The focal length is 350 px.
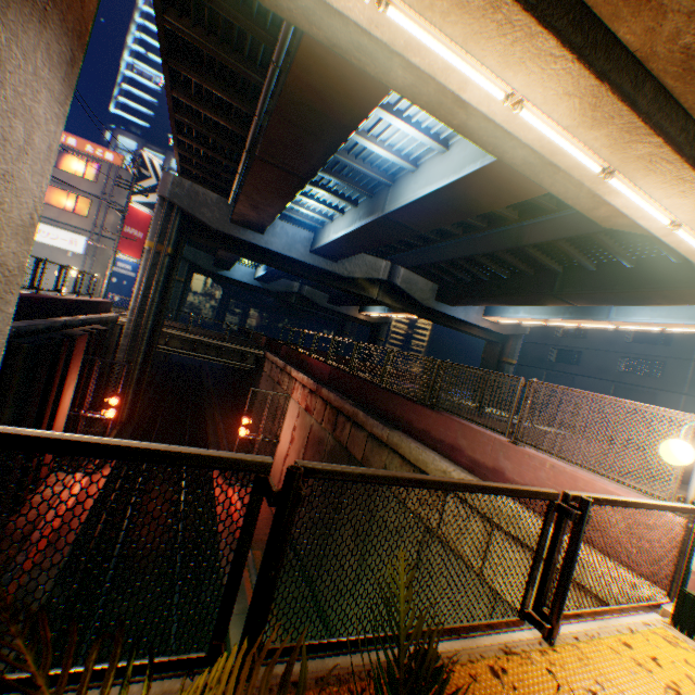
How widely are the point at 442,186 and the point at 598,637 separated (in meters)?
11.2

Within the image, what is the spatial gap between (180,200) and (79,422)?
43.9 feet

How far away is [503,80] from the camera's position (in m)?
5.04

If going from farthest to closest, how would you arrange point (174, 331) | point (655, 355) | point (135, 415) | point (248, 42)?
1. point (655, 355)
2. point (174, 331)
3. point (135, 415)
4. point (248, 42)

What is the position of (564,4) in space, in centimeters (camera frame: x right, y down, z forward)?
(266, -420, 426)

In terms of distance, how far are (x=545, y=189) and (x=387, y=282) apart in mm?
19505

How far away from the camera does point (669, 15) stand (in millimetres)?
4250

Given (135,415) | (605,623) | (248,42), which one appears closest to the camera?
(605,623)

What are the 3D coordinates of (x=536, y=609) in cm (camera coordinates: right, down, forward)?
(164, 228, 302)

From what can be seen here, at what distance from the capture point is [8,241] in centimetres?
321

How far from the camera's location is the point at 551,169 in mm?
7652

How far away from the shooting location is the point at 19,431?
1484mm

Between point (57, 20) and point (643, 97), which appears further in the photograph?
point (643, 97)

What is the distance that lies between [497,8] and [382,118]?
7.19 meters

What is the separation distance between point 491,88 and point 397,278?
22264 mm

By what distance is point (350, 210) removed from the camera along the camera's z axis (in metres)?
18.6

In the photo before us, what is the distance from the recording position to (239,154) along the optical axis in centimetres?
1641

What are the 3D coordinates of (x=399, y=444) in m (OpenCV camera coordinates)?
(1.30, 2.45, 8.76)

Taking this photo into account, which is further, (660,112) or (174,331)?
(174,331)

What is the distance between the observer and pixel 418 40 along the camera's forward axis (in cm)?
478

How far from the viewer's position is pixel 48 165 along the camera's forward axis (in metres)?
3.54

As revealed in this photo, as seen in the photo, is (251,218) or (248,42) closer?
(248,42)

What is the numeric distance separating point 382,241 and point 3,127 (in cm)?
1639
